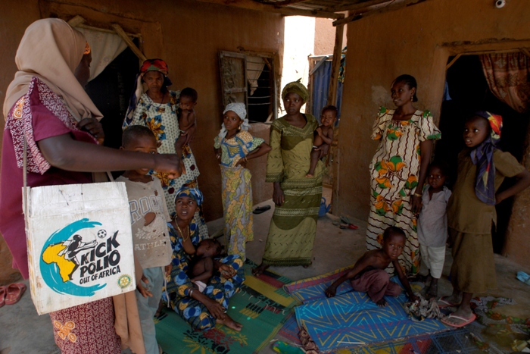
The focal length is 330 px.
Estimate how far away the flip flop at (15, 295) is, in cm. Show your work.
Edge pixels: (15, 282), (15, 303)
Physical span ≈ 19.2 cm
Span in the image = 303 − 282 = 21 px
Distance = focal length × physical span ÷ span in the image = 330 × 19.2 ÷ 21 = 301.7 cm
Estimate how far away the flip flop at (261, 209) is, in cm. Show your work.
Edge pixels: (252, 211), (271, 208)
Physical span ≈ 30.3 cm
Span in the image = √((271 − 252)² + (211 − 208)²) = 19 px
Distance = focal length × physical span ÷ span in the image = 330 × 30.3 ÷ 19 = 526.3 cm
